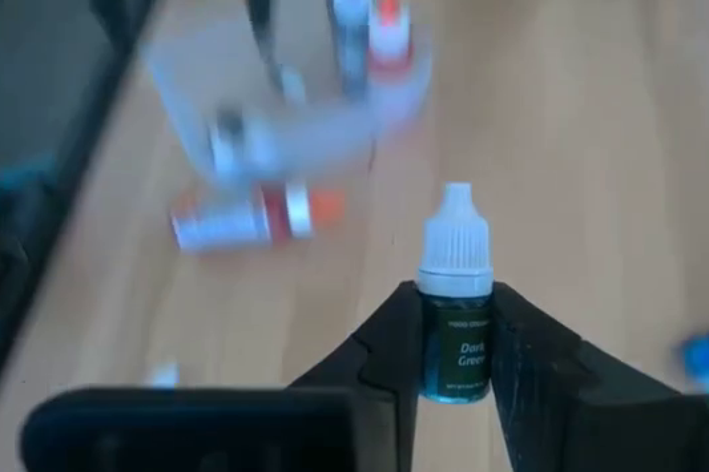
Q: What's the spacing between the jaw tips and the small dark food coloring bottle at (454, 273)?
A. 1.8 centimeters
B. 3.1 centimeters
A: A. 1.8 centimeters
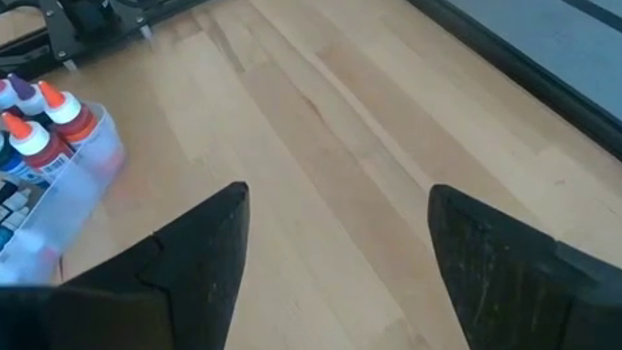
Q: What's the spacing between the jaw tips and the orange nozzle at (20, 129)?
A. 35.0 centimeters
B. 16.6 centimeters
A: A. 35.0 centimeters
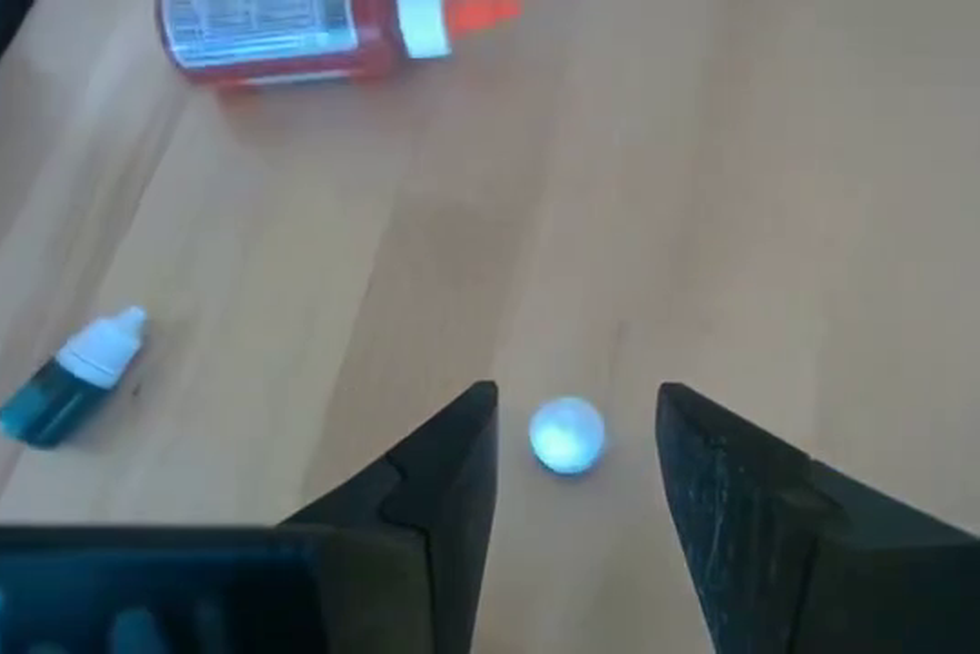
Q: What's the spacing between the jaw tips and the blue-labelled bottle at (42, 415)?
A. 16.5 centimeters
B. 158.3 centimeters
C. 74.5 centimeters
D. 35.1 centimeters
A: A. 16.5 centimeters
